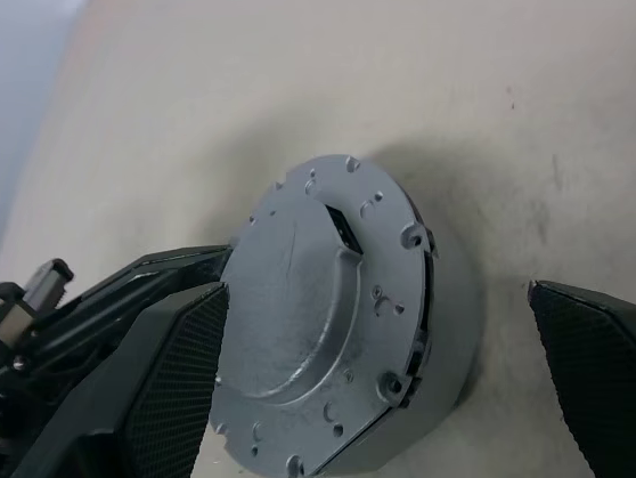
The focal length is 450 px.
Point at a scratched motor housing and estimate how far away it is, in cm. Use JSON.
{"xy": [352, 325], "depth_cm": 10.5}
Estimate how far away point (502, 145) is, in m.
0.143
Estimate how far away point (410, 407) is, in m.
0.105
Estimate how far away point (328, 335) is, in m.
0.104
